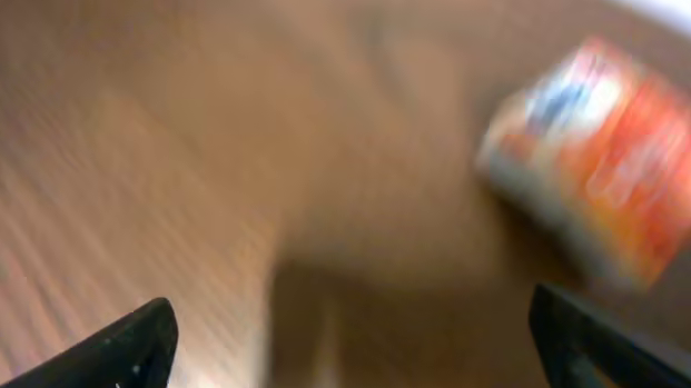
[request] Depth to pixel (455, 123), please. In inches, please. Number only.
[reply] 6.2
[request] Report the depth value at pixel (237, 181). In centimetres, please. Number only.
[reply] 15.0
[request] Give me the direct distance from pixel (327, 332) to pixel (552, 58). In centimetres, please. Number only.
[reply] 16.0
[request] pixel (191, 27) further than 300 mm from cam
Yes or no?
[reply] no
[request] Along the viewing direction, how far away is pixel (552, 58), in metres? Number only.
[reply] 0.170
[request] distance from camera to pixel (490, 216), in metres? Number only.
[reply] 0.145
